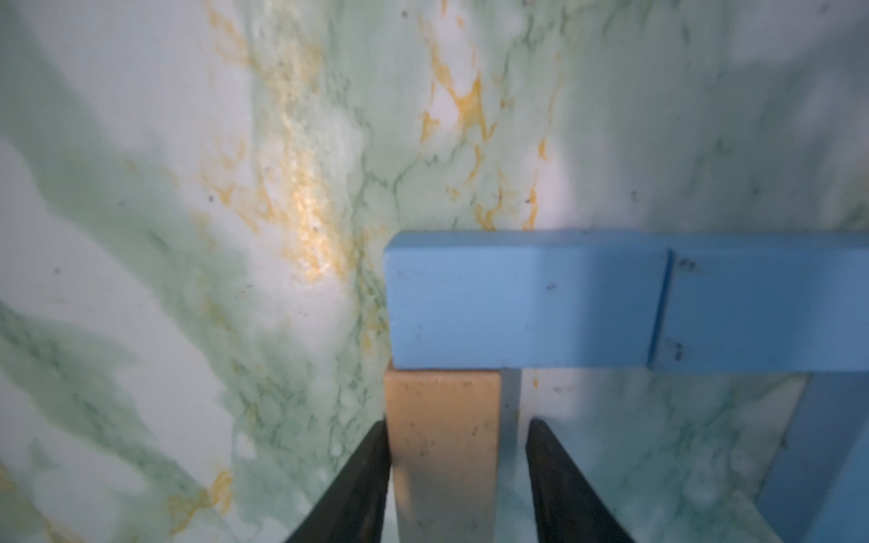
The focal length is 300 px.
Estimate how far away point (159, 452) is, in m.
0.104
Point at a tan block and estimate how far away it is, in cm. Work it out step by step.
Position in the image: (441, 406)
Edge pixels: (391, 454), (497, 458)
Size in pixels = √((497 − 391)² + (458 − 454)²) = 106 px
Physical size ≈ 2.8 cm
Distance = focal length × physical size / size in pixels = 300 × 2.8 / 106 = 7.9 cm
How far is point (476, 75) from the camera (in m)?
0.069
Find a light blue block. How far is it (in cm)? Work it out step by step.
Position in the image: (496, 298)
Edge pixels: (387, 300), (659, 298)
Size in pixels = √((659 − 387)² + (300 − 298)²) = 272 px
Physical size ≈ 6.0 cm
Distance = focal length × physical size / size in pixels = 300 × 6.0 / 272 = 6.6 cm
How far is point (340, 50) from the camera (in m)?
0.068
